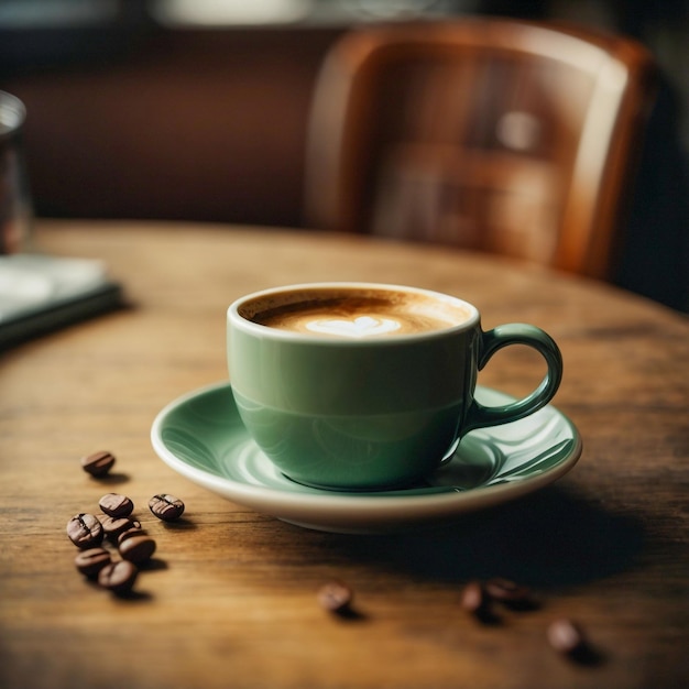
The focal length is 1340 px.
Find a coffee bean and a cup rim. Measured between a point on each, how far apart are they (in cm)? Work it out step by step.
Coffee bean: pixel (511, 593), depth ≈ 39.1 cm
Cup rim: pixel (348, 342), depth ≈ 42.9 cm
Offset across the image ≈ 8.7 cm
Depth offset = 42.9 − 39.1 = 3.8 cm
Total distance = √(offset across the image² + depth offset²) = √(8.7² + 3.8²) = 9.5 cm
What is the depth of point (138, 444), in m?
0.52
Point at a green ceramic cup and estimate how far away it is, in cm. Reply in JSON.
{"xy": [367, 379], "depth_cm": 43.3}
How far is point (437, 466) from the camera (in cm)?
46.9
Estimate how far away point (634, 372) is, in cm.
60.2
